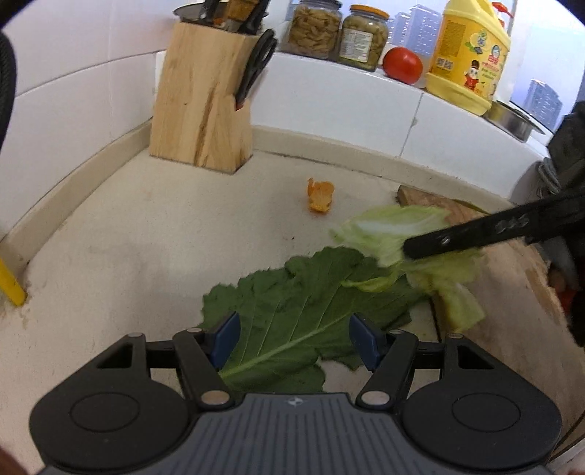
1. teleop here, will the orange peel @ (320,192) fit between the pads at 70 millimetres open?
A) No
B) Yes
B
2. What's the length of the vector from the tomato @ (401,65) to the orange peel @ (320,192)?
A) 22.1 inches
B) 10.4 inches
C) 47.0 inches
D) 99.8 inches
B
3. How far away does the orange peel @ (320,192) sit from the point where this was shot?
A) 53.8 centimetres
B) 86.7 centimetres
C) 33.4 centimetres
C
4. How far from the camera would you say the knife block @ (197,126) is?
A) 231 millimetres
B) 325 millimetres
B
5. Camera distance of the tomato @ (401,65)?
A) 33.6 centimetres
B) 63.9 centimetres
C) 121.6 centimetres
A
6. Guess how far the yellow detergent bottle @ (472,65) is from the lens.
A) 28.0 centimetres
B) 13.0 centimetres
A
